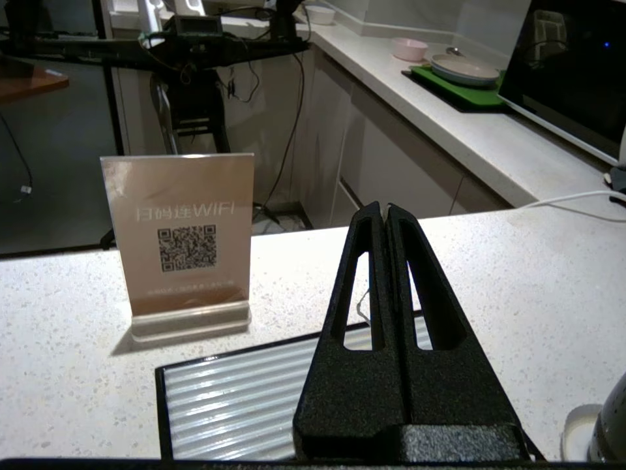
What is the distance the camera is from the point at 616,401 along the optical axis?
27.4 centimetres

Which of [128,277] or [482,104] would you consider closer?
[128,277]

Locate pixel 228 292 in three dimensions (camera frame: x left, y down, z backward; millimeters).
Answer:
(75, 52, -392)

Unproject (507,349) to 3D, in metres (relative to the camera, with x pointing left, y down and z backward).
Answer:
(-0.190, 0.112, -0.398)

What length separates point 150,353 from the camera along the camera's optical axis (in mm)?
355

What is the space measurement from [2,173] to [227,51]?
0.989m

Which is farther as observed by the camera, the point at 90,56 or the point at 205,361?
the point at 90,56

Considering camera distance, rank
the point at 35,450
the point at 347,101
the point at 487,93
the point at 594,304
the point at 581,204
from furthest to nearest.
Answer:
the point at 347,101, the point at 487,93, the point at 581,204, the point at 594,304, the point at 35,450

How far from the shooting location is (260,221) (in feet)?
5.094

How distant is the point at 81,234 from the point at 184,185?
1728 millimetres

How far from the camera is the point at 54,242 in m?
1.797

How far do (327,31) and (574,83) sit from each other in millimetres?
964

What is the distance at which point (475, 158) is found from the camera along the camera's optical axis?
795 millimetres

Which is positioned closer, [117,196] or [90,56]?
[117,196]

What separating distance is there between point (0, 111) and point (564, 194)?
5.483ft

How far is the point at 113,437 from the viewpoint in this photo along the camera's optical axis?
0.973 feet

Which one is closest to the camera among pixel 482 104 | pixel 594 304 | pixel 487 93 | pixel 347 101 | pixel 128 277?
pixel 128 277

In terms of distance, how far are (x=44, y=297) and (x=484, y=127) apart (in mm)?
853

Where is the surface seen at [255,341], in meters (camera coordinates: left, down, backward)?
(0.049, 0.093, -0.377)

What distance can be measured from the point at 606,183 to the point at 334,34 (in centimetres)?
108.6

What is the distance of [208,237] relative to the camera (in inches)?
13.84

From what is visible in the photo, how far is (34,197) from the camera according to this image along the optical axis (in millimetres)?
1674

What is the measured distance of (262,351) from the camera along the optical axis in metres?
0.366
